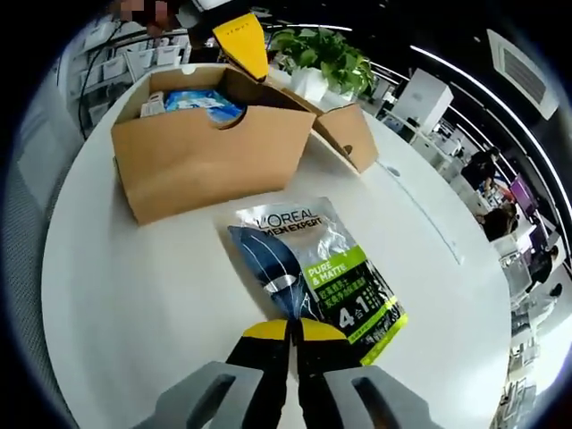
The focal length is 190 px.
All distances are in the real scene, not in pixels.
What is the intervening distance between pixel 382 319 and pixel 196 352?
14.3 cm

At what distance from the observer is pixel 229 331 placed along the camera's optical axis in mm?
102

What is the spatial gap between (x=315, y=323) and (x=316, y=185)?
16.8cm

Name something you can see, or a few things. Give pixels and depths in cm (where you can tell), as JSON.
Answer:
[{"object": "potted plant", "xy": [327, 58]}, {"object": "box", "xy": [197, 151], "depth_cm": 10.7}]

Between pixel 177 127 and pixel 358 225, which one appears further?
pixel 358 225

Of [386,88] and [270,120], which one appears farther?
[386,88]

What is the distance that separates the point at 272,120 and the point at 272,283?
0.115 m

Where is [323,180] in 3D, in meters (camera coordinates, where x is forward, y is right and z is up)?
(0.237, 0.038, 0.064)

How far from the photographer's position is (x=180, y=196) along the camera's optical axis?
0.128 m

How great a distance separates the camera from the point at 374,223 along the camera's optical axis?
0.723 feet

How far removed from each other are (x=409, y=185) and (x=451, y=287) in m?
0.248

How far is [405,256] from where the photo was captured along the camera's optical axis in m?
0.203

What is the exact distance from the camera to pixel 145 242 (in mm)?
114

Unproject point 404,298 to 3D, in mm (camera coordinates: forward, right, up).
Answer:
(163, 115, -71)

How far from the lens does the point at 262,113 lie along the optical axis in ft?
0.363

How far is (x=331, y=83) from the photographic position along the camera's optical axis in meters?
0.480

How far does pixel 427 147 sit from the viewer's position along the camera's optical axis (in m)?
2.197

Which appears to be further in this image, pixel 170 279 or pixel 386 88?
pixel 386 88
